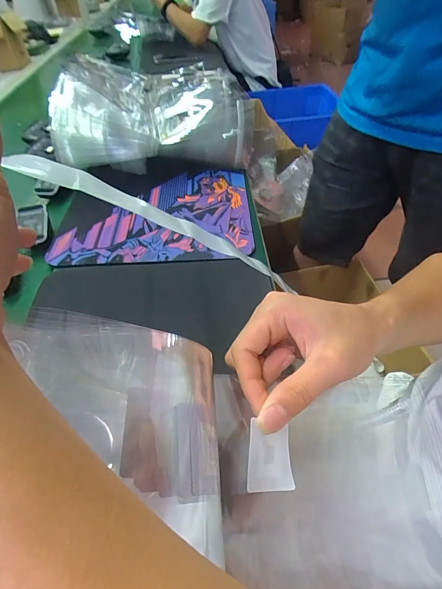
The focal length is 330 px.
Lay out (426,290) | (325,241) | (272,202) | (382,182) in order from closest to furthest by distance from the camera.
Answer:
(426,290) < (382,182) < (325,241) < (272,202)

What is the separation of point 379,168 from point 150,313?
0.558 meters

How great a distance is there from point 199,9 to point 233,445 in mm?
1578

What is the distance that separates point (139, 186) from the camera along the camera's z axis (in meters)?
0.627

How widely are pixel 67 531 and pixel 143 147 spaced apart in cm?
58.7

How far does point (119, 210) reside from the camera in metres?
0.536

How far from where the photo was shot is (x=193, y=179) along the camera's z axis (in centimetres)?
60.0

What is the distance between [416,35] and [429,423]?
54.4 cm

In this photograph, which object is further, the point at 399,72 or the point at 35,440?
the point at 399,72

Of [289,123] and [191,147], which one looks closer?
[191,147]

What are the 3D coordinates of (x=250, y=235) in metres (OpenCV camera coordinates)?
(0.044, -0.088, 0.493)

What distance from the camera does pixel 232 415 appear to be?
27.0cm

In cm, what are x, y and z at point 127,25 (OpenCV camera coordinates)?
(-56.8, -164.0, 203.1)

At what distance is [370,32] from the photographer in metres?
0.600

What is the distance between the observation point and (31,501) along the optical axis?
0.272 feet

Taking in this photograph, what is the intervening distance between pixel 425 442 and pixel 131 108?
691 mm

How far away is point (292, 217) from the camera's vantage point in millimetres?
957

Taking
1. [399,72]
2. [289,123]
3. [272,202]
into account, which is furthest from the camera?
[289,123]

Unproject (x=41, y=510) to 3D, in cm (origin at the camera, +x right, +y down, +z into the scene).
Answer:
(-4.5, 5.4, 8.3)

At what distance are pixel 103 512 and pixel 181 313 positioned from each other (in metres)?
0.350

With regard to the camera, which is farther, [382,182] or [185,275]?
[382,182]

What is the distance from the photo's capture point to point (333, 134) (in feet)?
2.381

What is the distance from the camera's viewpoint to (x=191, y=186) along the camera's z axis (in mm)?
583
